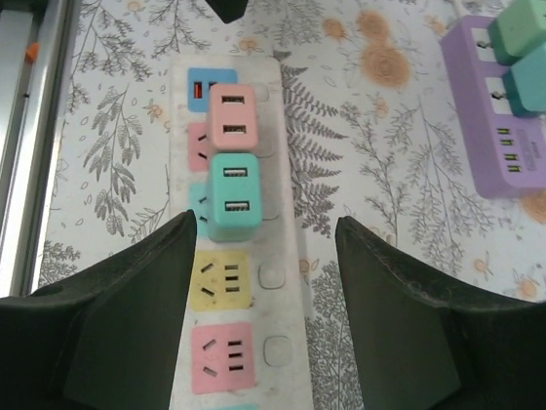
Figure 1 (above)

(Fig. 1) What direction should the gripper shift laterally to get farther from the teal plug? Left
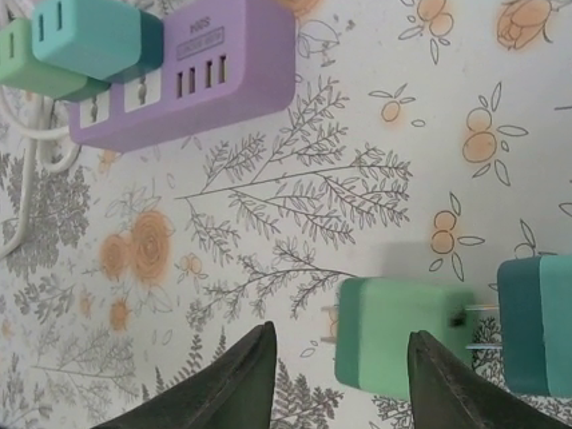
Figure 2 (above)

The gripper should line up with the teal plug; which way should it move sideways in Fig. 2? Left
